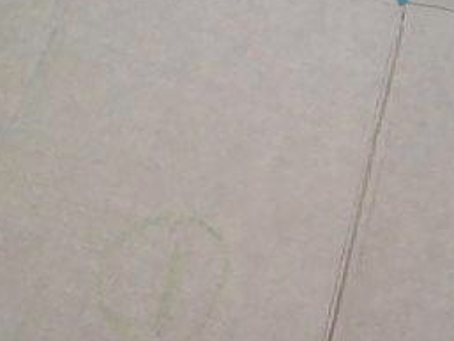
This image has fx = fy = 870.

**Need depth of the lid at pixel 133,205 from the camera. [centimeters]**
34.9 centimeters

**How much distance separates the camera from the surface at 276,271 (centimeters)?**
33.6 centimeters

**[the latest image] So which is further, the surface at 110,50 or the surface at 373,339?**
the surface at 110,50

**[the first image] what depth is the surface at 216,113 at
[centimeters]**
37.7 centimeters

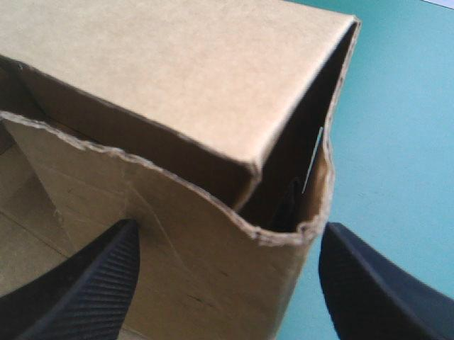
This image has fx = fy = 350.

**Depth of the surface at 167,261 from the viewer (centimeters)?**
13.4 centimeters

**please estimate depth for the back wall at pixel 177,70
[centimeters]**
12.8 centimeters

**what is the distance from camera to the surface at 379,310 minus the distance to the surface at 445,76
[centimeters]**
-29.9 centimeters

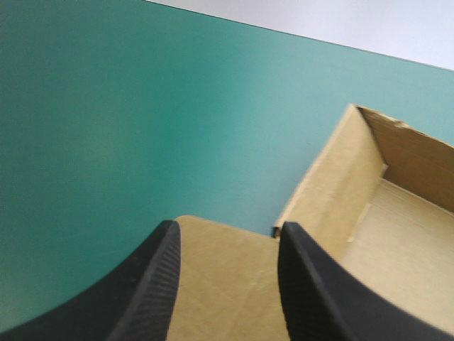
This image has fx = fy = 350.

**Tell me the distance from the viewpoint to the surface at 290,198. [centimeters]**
44.6 centimeters

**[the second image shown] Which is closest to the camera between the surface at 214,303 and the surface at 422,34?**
the surface at 214,303

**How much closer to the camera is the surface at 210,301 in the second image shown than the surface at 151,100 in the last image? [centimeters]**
39.7 centimeters

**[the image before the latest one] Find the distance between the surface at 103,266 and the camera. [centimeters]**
9.1 centimeters

